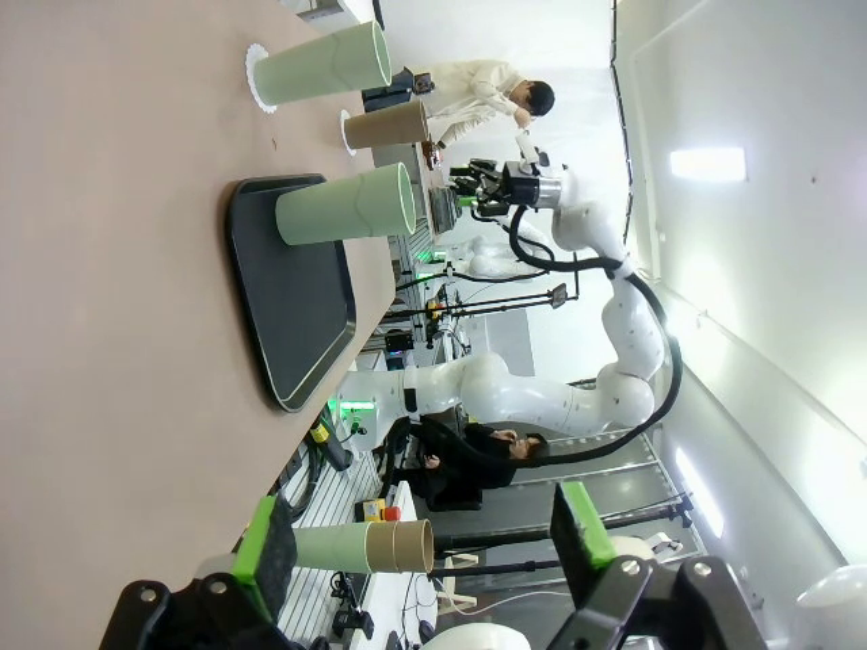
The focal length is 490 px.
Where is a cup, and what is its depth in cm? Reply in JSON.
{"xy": [371, 203], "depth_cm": 53.5}
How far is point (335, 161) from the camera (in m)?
0.826
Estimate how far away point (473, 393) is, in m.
1.005
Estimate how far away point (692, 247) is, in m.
3.248
